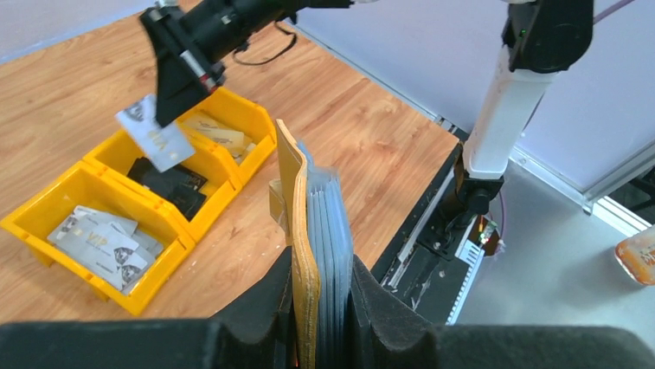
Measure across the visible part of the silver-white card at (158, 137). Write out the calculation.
Actual size ≈ 8.4 cm
Edges: (133, 105), (179, 163)
Size in pixels = √((179 - 133)² + (163 - 105)²) = 74 px
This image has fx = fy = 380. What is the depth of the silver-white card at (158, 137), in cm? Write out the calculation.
Distance from the camera = focal length · actual size / size in pixels = 380 · 8.4 / 74 = 43.1 cm
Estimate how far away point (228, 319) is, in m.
0.083
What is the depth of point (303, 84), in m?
0.799
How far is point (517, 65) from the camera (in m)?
0.399
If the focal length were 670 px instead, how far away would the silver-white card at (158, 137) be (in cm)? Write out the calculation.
Distance from the camera = focal length · actual size / size in pixels = 670 · 8.4 / 74 = 76.1 cm
